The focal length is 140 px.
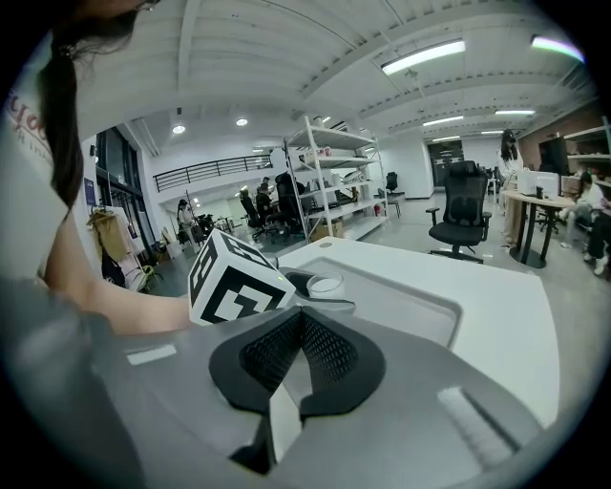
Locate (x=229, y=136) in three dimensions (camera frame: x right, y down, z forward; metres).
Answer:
(-3.731, -5.135, 5.574)

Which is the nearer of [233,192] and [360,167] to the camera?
[360,167]

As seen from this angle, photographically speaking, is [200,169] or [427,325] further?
[200,169]

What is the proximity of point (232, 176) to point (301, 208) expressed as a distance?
20.274ft

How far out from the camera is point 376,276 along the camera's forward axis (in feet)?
0.886

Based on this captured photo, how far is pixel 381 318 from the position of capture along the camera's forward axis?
187 mm

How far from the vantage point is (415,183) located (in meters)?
4.520

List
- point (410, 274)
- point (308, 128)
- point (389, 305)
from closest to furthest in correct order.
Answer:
point (389, 305) → point (410, 274) → point (308, 128)

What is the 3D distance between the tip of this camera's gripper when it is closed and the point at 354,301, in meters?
0.168

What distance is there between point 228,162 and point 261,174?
1.777 meters

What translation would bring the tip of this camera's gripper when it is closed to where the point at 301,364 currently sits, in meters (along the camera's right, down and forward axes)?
(0.000, 0.102, 0.044)

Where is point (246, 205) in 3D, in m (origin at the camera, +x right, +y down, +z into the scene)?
(-1.274, -0.771, 2.894)

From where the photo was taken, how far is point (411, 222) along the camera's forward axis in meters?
2.658

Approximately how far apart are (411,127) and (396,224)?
11.696 ft

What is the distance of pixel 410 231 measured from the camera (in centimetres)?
225.5

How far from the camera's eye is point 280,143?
707.6 centimetres

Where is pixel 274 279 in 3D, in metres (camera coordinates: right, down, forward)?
(-0.026, 0.031, 0.115)

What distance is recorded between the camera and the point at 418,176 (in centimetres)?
433.9

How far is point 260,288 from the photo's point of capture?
0.110 m

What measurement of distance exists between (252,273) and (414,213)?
4203mm

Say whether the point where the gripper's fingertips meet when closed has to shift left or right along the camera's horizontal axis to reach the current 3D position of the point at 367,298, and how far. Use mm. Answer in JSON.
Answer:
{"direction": "right", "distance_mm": 114}

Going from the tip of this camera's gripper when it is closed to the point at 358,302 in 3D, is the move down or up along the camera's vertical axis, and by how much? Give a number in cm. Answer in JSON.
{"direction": "down", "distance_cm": 5.2}

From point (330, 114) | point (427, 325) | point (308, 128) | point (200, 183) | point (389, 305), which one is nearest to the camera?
point (427, 325)

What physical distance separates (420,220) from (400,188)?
10.526ft

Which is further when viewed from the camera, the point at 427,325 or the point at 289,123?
the point at 289,123

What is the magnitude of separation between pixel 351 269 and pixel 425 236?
243.7 cm

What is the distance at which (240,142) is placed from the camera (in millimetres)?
5991
